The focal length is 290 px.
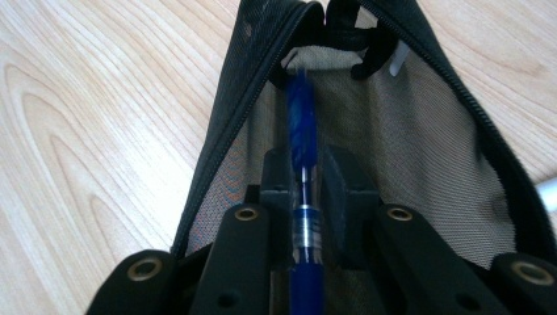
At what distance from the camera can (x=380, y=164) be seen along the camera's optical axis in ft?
0.478

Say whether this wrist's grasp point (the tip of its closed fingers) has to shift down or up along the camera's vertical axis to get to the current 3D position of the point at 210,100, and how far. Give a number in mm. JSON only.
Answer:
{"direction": "up", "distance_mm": 40}

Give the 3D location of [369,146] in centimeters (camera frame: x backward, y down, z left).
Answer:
(-14.8, -0.6, -4.8)

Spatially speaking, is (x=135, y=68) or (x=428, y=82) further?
(x=135, y=68)

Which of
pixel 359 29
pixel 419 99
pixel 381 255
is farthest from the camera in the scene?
pixel 419 99

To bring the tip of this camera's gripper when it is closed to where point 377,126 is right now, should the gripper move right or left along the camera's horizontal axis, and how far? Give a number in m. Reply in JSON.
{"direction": "right", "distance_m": 0.044}

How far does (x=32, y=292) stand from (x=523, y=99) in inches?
10.91

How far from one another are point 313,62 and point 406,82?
2.04 inches

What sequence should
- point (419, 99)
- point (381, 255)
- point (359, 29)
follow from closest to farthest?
point (381, 255)
point (359, 29)
point (419, 99)

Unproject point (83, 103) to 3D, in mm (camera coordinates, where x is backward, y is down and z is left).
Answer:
(-177, -34, 121)

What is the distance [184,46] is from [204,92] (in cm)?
3.6

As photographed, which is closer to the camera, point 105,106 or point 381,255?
point 381,255

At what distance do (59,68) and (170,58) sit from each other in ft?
0.251

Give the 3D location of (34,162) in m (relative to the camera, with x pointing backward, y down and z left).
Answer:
(-0.171, 0.003, 0.147)

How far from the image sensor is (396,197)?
5.54 inches

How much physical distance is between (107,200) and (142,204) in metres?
0.022

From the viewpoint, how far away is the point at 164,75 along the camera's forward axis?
17.4 centimetres

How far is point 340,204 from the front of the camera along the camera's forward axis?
0.256ft

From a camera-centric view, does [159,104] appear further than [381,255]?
Yes

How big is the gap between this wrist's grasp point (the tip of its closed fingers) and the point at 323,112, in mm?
56

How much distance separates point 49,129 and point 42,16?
8.7 centimetres

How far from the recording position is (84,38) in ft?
0.620

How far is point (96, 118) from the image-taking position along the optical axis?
173mm

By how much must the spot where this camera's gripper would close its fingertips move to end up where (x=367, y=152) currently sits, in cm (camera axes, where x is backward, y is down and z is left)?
(-3.5, -0.9, -3.7)

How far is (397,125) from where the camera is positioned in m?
0.149

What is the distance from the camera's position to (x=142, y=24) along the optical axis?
0.610 feet

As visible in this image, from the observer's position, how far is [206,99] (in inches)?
6.57
